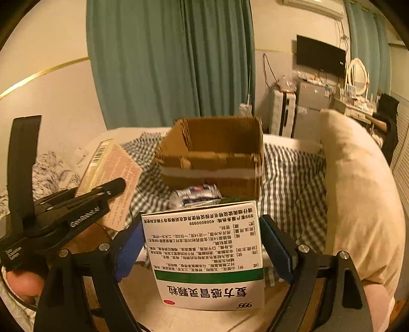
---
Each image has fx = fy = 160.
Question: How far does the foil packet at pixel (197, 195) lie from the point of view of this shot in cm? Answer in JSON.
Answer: {"estimate_cm": 36.0}

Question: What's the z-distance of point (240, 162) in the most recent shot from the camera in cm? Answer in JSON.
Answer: {"estimate_cm": 34.2}

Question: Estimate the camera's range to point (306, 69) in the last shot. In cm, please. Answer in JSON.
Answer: {"estimate_cm": 140.8}

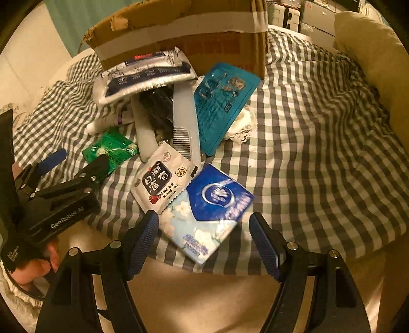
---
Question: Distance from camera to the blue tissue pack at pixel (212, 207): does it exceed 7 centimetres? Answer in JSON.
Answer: {"estimate": true}

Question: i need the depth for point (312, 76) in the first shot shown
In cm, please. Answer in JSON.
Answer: {"estimate_cm": 141.7}

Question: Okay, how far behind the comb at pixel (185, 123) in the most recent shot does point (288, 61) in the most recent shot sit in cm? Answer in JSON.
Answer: {"estimate_cm": 5.4}

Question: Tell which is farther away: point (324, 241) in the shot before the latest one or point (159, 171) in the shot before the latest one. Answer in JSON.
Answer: {"estimate": "point (159, 171) in the shot before the latest one"}

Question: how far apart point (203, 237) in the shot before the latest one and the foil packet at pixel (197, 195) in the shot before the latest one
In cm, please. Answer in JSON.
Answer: {"estimate_cm": 27.7}

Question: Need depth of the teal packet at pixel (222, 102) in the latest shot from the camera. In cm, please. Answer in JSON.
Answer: {"estimate_cm": 14.0}

